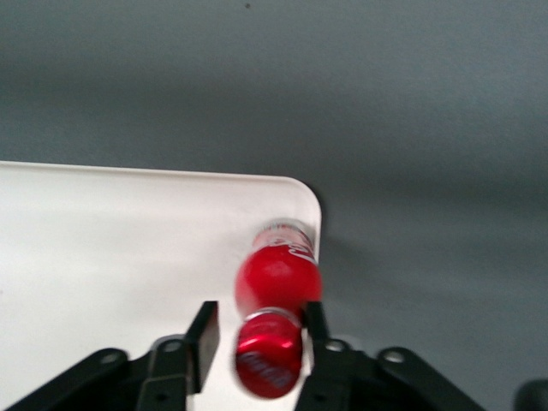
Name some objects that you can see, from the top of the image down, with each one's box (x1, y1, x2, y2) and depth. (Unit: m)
- white tray: [0, 162, 321, 411]; 0.311 m
- red coca-cola bottle: [235, 222, 322, 398]; 0.163 m

